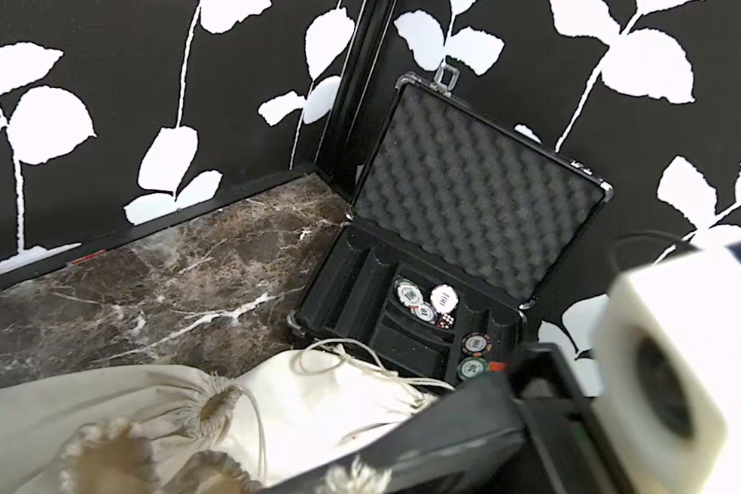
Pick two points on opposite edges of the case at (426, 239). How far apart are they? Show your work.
True size ≈ 29.6 cm
Endpoints: (353, 202), (536, 294)
Size in pixels = √((536 − 353)² + (294 − 202)²) = 205 px
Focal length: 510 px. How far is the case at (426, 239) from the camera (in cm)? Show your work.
Depth = focal length × true size / size in pixels = 510 × 29.6 / 205 = 73.6 cm
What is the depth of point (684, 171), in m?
0.61
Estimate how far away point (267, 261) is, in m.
0.67
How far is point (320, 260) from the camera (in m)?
0.66
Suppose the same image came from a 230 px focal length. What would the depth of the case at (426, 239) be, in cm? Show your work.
Depth = focal length × true size / size in pixels = 230 × 29.6 / 205 = 33.2 cm
